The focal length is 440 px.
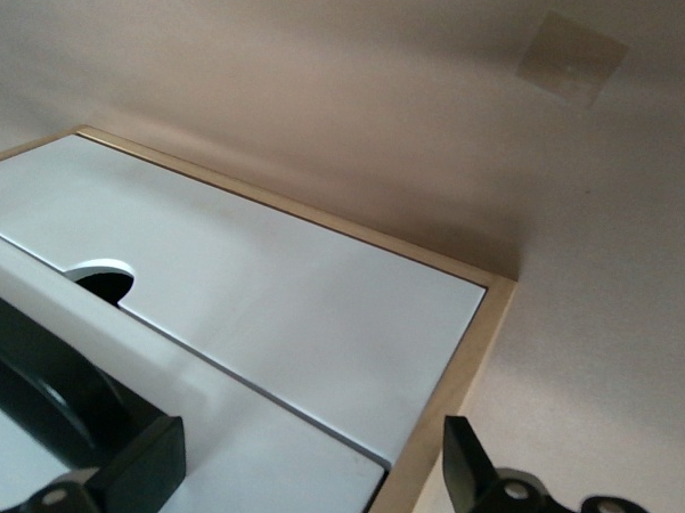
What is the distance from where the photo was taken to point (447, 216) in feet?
0.694

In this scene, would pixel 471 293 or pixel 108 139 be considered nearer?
pixel 471 293

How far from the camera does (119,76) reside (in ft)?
0.923

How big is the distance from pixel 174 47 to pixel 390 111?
132 millimetres

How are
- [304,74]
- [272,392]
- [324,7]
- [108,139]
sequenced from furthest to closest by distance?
1. [108,139]
2. [304,74]
3. [324,7]
4. [272,392]

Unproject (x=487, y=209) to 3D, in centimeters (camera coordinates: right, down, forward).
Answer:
(6.5, -2.1, 19.9)

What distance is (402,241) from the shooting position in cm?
23.3

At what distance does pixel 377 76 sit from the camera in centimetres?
19.1

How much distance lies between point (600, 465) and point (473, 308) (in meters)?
0.145

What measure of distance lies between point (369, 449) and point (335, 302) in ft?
0.226

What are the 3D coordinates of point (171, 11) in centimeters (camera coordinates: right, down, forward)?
(-8.9, -12.7, 23.0)

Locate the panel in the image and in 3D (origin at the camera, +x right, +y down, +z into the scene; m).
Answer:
(252, 455), at (-0.030, 0.066, 0.145)

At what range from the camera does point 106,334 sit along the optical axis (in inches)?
7.14

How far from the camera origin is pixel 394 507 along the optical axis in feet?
0.431

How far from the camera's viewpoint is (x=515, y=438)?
0.907 ft

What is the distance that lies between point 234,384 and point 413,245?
11.4 centimetres

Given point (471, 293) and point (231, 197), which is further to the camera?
point (231, 197)

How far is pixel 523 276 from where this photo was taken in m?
0.208
